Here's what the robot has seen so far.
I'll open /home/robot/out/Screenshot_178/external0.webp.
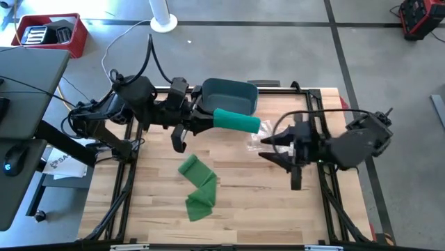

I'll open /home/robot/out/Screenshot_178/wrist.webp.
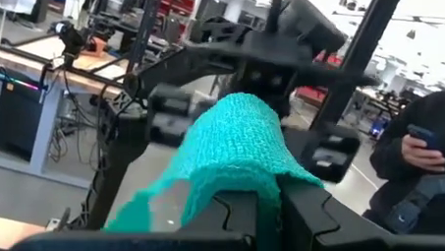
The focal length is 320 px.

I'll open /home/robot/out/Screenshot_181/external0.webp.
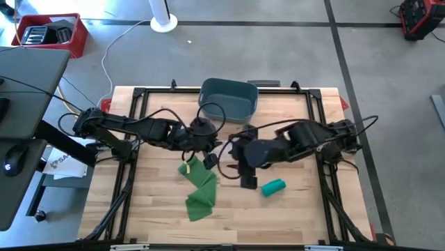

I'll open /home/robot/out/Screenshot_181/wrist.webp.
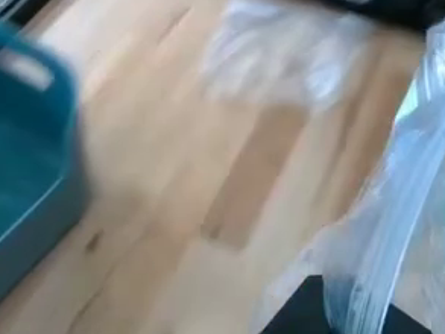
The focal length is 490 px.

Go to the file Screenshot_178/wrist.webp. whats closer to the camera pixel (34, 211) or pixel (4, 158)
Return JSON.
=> {"estimate": "pixel (34, 211)"}
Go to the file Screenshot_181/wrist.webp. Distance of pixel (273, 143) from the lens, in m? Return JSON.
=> {"estimate_m": 0.5}
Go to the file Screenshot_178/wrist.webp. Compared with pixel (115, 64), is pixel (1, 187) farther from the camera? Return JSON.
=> {"estimate": false}
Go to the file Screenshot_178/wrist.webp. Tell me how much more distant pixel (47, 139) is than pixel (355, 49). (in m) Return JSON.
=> {"estimate_m": 1.6}
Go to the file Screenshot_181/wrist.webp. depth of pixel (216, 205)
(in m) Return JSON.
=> {"estimate_m": 0.4}
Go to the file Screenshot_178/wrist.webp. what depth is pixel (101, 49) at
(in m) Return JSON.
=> {"estimate_m": 2.4}
